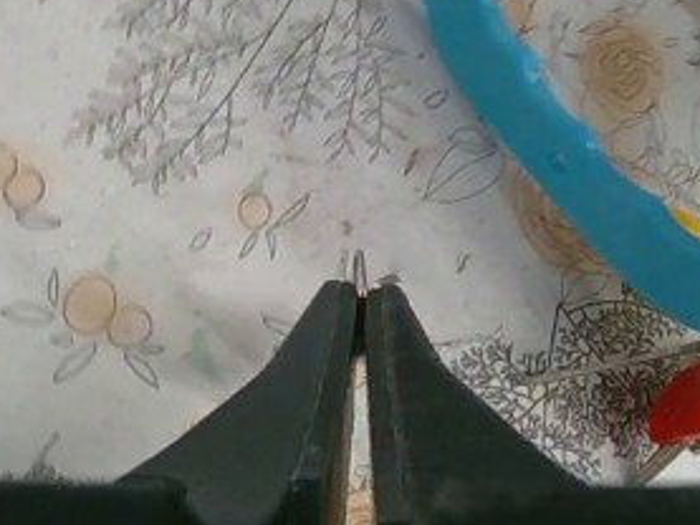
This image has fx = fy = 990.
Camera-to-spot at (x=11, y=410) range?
209 mm
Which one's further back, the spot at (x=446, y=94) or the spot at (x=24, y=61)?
the spot at (x=446, y=94)
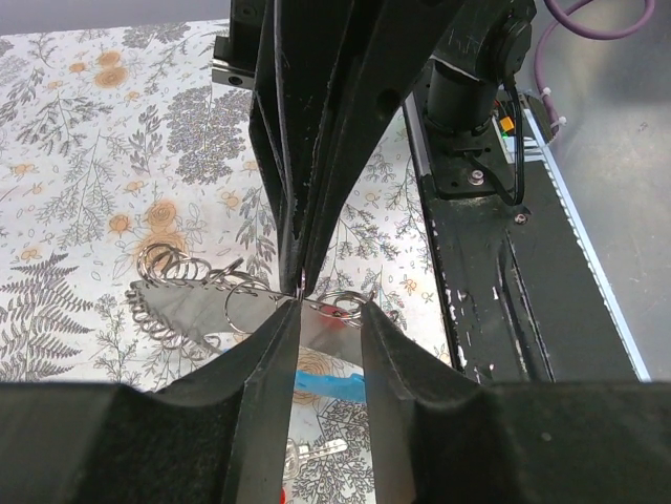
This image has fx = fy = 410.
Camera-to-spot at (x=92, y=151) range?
427 mm
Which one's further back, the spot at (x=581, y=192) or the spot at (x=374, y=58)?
the spot at (x=581, y=192)
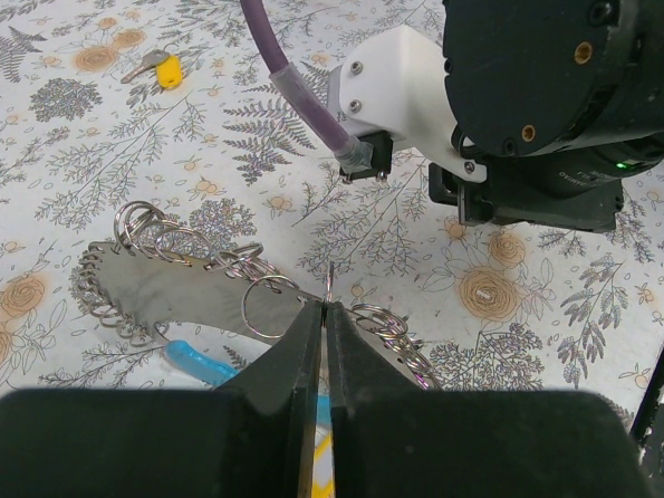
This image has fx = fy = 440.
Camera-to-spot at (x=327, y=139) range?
177 mm
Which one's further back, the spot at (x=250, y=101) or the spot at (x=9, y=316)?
the spot at (x=250, y=101)
